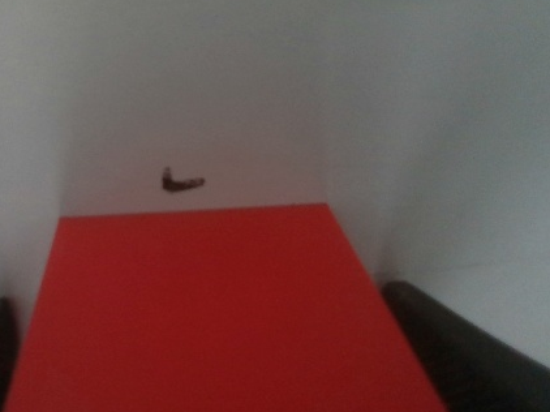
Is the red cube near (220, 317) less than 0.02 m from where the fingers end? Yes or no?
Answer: No
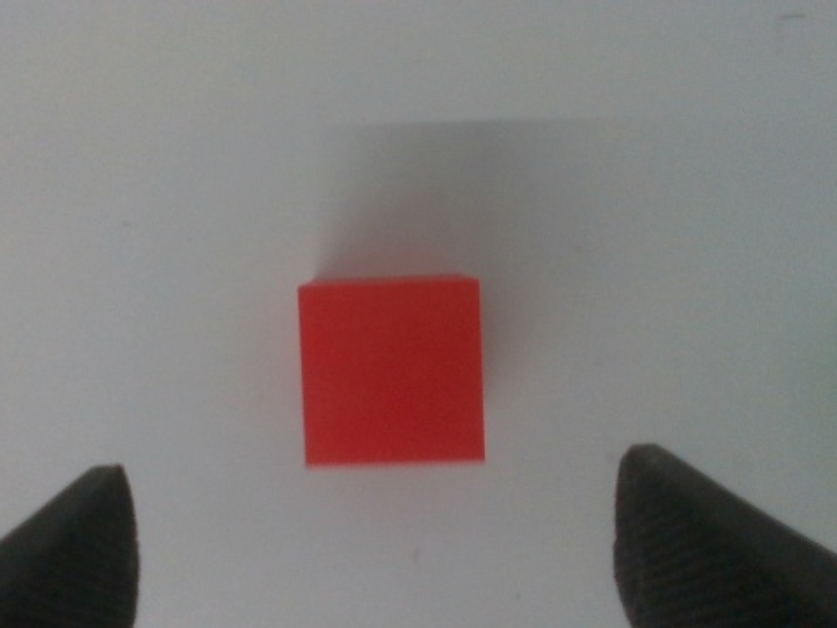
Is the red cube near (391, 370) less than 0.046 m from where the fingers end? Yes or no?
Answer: No
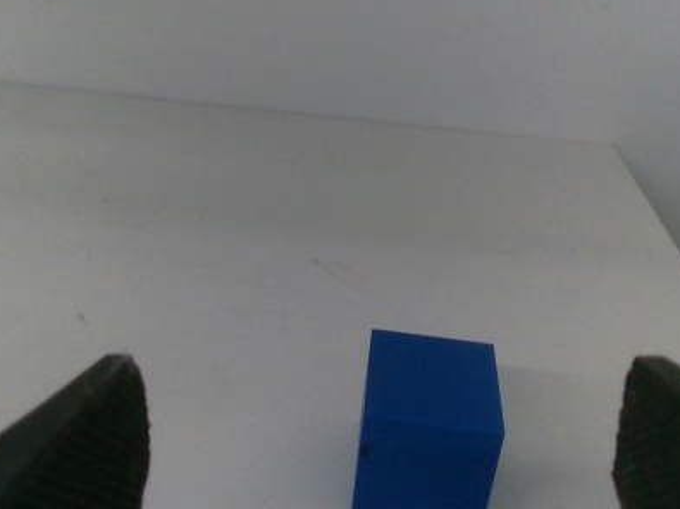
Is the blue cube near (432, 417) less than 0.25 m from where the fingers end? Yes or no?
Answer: Yes
